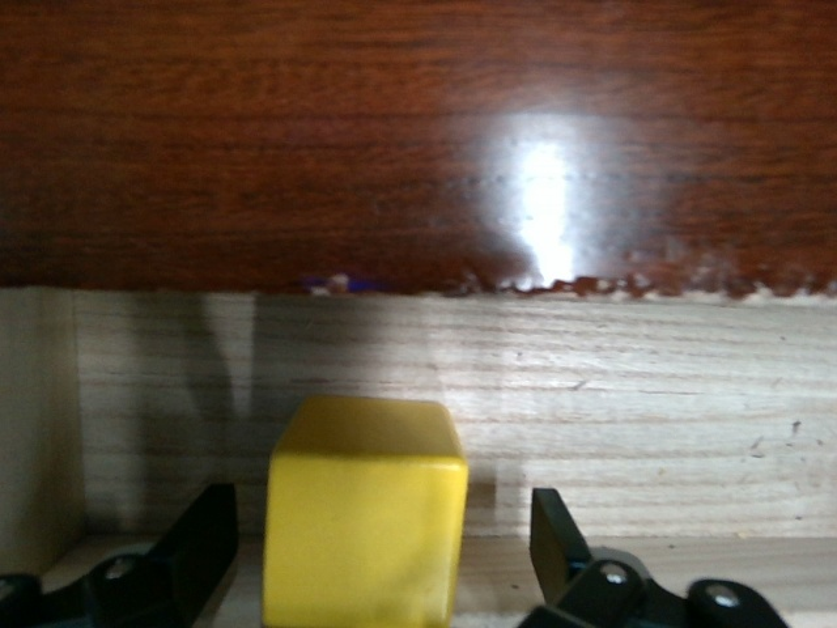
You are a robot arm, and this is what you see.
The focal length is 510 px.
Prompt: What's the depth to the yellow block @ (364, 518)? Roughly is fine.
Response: Approximately 5 inches

